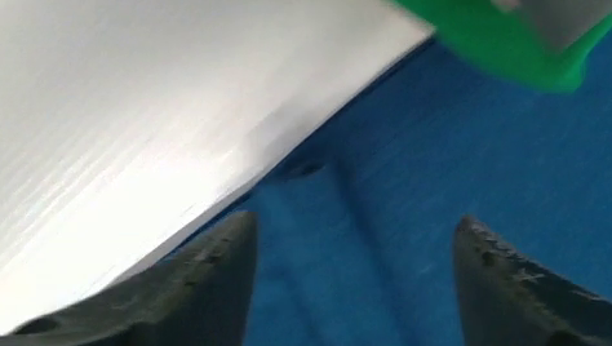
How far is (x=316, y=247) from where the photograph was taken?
211 mm

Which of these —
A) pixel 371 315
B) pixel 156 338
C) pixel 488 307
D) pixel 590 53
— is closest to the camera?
pixel 156 338

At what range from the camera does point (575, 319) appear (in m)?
0.076

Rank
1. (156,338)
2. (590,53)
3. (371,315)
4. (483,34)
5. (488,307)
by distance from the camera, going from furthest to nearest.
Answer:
(371,315), (590,53), (483,34), (488,307), (156,338)

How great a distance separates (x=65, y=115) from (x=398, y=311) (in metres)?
0.142

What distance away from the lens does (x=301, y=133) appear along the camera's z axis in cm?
19.9

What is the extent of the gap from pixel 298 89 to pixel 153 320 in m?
0.125

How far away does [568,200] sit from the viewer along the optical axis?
0.705 feet

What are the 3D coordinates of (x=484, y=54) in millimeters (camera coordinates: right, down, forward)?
(52, -34, 156)

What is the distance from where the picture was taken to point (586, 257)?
0.223m

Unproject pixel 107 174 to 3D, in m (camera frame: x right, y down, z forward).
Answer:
(-0.067, 0.000, 0.197)

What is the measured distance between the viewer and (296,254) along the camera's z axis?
0.694ft

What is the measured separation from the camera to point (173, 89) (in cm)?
19.1

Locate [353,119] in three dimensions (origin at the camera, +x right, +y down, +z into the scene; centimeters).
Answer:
(1.7, -1.9, 19.8)

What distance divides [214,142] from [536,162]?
12.2 cm

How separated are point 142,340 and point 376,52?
14.1 cm

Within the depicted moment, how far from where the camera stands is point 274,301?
21.7cm

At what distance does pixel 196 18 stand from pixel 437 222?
11.5 cm

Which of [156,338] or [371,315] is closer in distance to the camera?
[156,338]

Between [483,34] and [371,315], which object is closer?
[483,34]

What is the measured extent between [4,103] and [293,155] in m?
0.095

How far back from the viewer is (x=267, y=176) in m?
0.202
